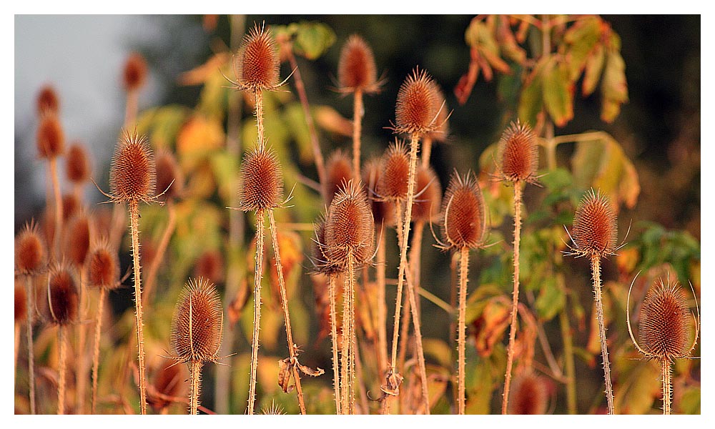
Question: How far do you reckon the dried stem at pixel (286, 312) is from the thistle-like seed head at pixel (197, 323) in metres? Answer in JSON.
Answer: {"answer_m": 0.071}

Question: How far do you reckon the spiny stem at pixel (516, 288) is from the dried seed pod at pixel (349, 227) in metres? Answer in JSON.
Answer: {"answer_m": 0.151}

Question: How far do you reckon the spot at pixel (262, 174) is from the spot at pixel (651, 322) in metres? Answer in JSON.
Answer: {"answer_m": 0.337}

